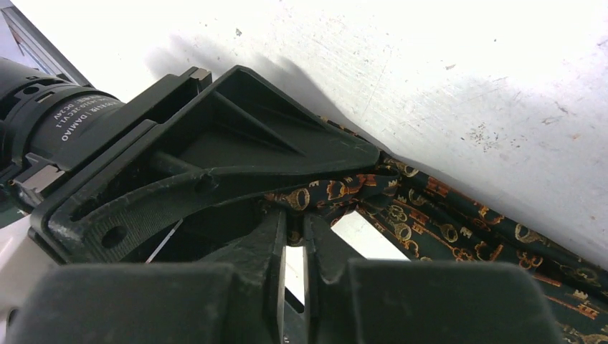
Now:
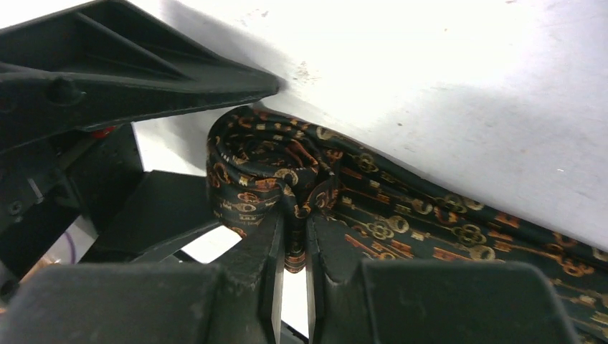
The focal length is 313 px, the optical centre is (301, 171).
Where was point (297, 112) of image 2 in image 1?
[450, 171]
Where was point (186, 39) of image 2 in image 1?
moved
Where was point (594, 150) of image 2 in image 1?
out of view
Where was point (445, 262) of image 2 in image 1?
on the gripper
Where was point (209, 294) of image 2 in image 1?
on the gripper
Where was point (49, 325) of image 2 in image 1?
on the gripper
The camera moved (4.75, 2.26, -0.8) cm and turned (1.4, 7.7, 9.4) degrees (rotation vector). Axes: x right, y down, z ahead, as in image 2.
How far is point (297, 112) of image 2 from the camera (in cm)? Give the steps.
Same point in image 1: (450, 171)
Lens distortion: small
With the camera's turn undone = (450, 171) rotated by (-1.4, -7.7, -9.4) degrees = (400, 159)
Parallax in x = 400 - 297 = 103 px
Pixels from centre = 400 - 301 = 99 px
Depth = (focal length * move right - pixels from centre * move ahead) / parallax = (313 * 4.75 - 99 * (-0.8)) / 103 = (1486.75 - (-79.2)) / 103 = 1565.95 / 103 = 15.2 cm
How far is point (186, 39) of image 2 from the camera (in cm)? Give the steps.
Same point in image 1: it moved, so can't triangulate
Depth by eye ~ 13.7 cm
